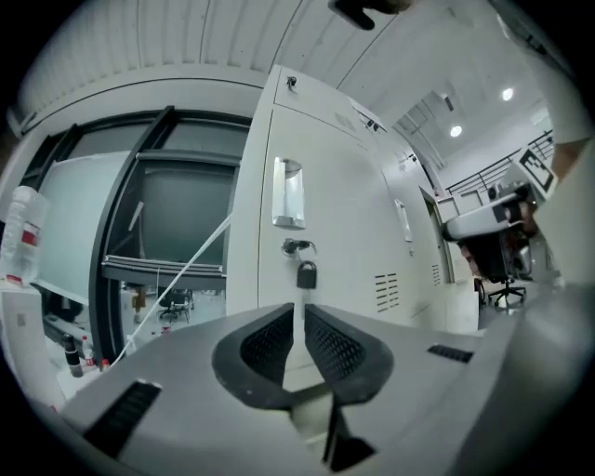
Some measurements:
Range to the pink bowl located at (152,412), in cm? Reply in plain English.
This photo doesn't show any pink bowl.
